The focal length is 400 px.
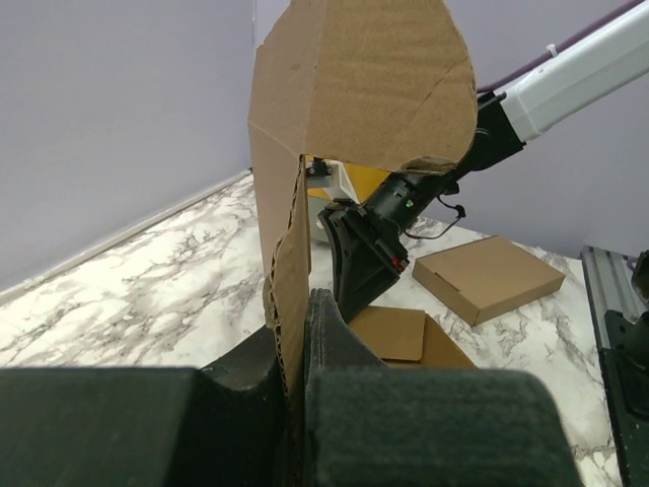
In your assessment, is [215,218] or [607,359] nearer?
[607,359]

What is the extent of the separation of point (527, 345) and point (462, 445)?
0.56 metres

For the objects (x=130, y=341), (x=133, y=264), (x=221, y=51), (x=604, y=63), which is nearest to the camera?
(x=604, y=63)

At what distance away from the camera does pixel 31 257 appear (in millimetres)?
551

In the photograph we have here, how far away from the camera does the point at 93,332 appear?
1.546 ft

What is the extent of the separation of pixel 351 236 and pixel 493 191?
1.606 feet

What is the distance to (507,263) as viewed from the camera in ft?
2.06

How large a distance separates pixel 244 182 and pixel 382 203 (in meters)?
0.53

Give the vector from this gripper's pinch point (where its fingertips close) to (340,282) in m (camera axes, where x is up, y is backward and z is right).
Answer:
(-0.018, -0.284, 0.020)

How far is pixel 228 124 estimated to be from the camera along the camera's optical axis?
2.806 feet

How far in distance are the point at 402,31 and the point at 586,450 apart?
0.47m

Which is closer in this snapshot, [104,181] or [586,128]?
[104,181]

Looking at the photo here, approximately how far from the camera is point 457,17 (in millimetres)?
675

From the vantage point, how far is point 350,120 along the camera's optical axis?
8.8 centimetres

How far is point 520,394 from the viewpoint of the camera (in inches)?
1.27

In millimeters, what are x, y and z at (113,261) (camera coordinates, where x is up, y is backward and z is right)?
(-19, -595, -324)

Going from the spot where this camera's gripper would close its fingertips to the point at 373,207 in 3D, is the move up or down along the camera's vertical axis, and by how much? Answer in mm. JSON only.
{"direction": "up", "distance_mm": 62}

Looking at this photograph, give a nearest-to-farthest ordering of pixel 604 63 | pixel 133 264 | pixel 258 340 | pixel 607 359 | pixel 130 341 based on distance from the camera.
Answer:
pixel 258 340 < pixel 604 63 < pixel 130 341 < pixel 607 359 < pixel 133 264

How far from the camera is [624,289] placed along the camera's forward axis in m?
0.65

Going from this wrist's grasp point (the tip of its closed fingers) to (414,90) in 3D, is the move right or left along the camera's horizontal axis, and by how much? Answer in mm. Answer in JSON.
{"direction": "right", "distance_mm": 26}

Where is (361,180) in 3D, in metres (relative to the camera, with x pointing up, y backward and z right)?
(0.102, -0.590, 0.049)

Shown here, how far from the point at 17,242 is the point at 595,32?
700mm

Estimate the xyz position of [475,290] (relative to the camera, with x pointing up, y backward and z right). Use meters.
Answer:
(-0.059, -0.560, 0.207)

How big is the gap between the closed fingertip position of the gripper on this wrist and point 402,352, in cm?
33.6

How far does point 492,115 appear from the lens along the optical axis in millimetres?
374

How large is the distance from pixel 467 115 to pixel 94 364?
1.551 feet

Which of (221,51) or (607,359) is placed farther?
(221,51)
